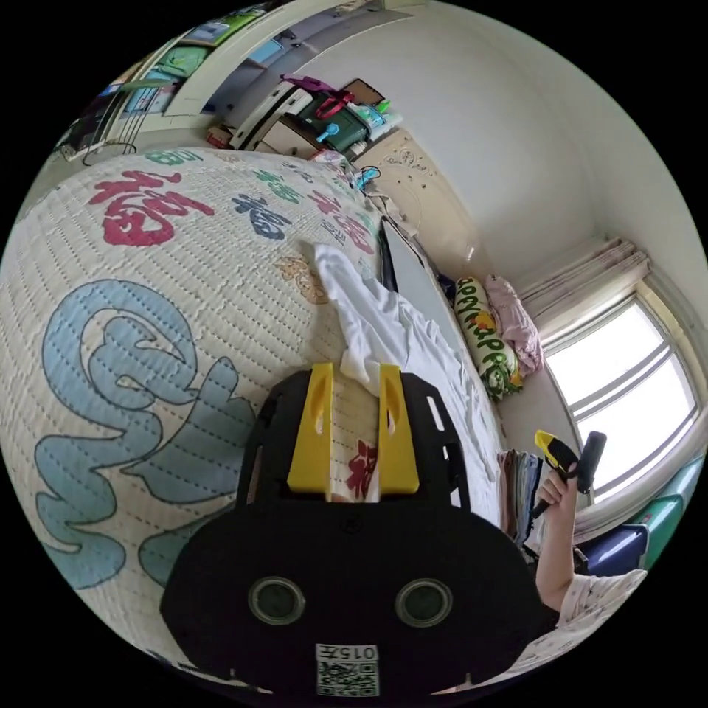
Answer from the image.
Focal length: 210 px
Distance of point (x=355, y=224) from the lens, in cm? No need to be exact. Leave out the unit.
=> 68
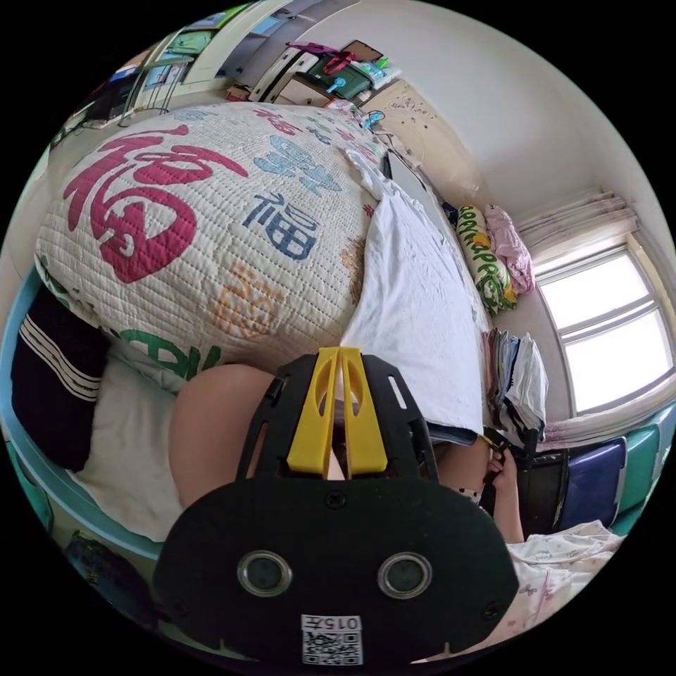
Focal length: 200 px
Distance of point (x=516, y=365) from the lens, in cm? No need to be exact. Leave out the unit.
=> 90
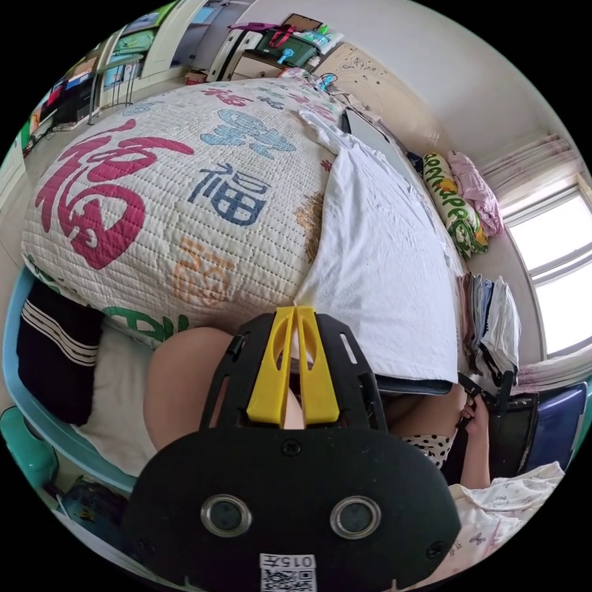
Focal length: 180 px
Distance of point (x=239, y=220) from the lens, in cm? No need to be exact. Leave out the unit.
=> 24
